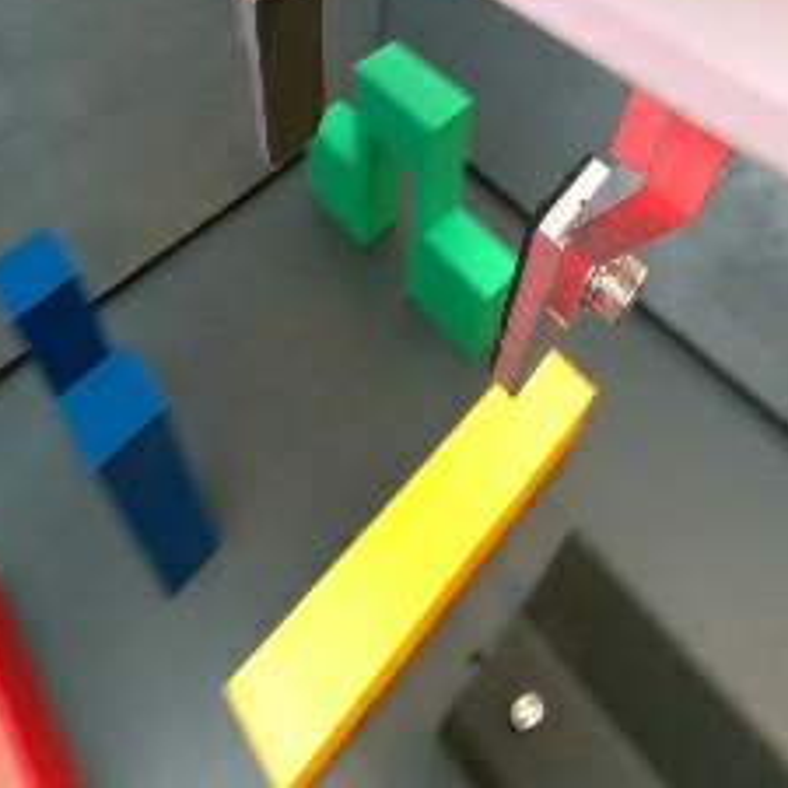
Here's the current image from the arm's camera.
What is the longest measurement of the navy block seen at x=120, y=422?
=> 9.7 cm
